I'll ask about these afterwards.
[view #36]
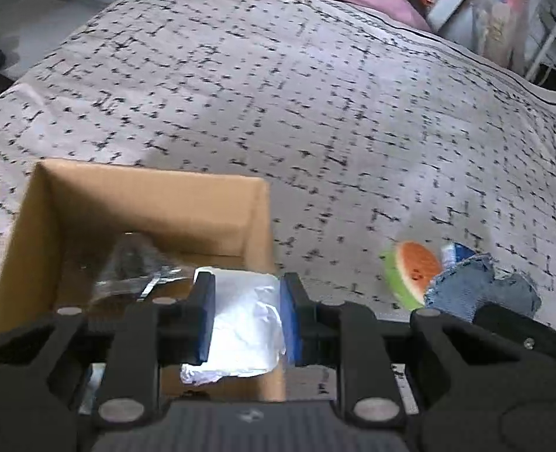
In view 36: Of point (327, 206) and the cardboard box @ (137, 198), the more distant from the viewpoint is point (327, 206).
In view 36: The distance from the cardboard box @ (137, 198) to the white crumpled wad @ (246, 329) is 170 mm.
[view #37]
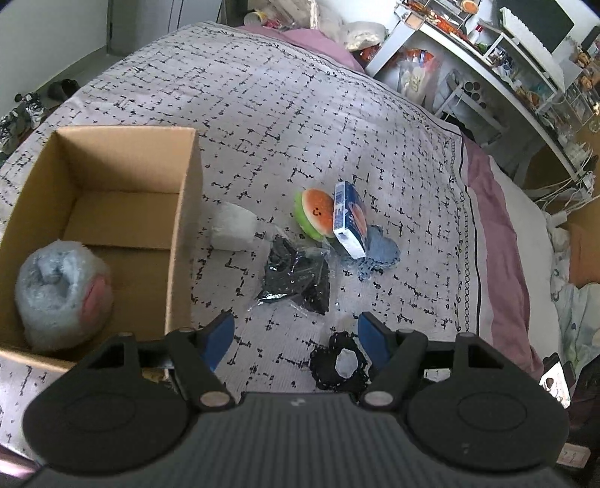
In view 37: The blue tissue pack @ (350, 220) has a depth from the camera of 268 mm.
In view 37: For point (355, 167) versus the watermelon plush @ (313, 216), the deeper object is point (355, 167).
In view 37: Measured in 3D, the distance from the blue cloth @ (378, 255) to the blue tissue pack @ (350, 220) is 62 mm.
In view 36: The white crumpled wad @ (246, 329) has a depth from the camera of 134 mm.
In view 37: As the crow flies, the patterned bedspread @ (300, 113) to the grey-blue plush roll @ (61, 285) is 410 mm.
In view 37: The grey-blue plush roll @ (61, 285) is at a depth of 152 mm.
